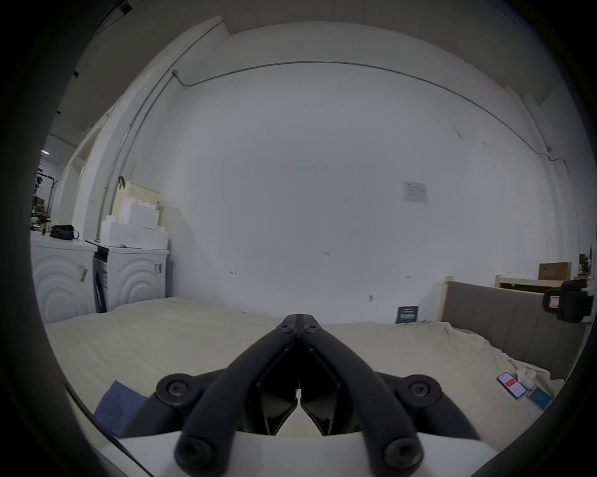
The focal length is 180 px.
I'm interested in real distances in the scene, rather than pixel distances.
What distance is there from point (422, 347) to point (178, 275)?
1.770 m

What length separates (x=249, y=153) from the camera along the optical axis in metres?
1.297

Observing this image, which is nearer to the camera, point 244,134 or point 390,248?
point 390,248

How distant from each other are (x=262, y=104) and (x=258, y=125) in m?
0.291

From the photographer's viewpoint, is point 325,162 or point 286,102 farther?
point 286,102

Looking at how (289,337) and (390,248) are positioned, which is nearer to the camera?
(289,337)

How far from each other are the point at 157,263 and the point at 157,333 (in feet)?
2.359

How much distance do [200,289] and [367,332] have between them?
4.049ft

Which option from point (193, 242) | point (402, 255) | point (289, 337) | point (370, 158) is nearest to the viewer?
point (289, 337)

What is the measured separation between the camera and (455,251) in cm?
102.9

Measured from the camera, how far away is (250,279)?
1190 millimetres

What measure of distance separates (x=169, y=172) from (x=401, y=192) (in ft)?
6.923

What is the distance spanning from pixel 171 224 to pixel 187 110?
4.804 ft

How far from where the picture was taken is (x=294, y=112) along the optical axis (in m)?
1.297

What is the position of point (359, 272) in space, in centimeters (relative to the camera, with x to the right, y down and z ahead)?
(40.3, 22.0, 111.3)

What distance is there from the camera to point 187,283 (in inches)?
49.04

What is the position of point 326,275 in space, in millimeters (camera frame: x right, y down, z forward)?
(183, 241, 1136)

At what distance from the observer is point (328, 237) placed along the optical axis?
1.161 meters

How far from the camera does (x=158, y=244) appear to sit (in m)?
1.099

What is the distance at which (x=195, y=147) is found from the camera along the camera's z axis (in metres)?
1.382

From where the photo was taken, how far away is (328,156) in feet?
3.999

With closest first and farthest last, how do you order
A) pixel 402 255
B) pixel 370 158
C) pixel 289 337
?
pixel 289 337, pixel 402 255, pixel 370 158

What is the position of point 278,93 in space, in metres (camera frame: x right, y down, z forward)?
(-0.207, -1.438, 1.345)
